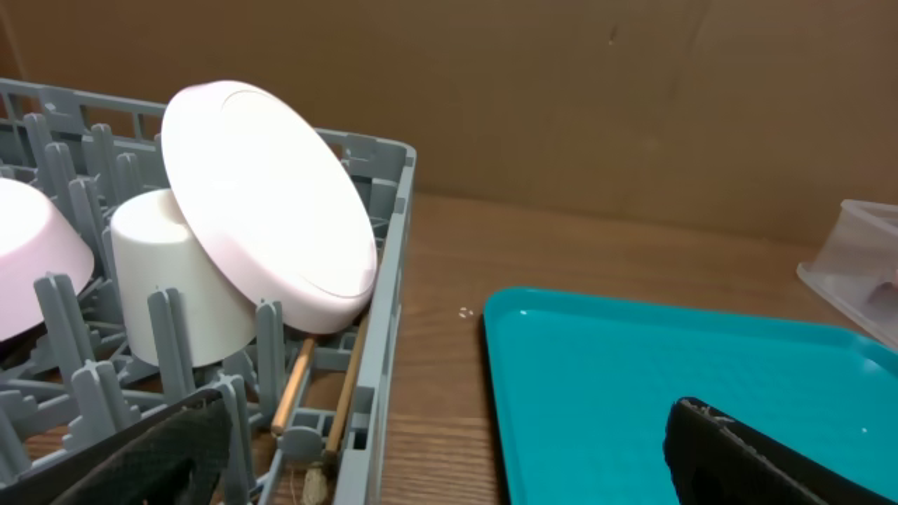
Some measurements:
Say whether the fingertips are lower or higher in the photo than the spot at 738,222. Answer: In the photo, the fingertips appear lower than the spot at 738,222.
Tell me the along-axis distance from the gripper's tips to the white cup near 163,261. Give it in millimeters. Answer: Around 128 millimeters to go.
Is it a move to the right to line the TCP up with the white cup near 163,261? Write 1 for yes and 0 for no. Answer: 0
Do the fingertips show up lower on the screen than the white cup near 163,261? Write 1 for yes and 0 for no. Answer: 1.
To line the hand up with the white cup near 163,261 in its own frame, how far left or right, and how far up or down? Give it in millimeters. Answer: Move 141 millimeters to the left and 29 millimeters down.
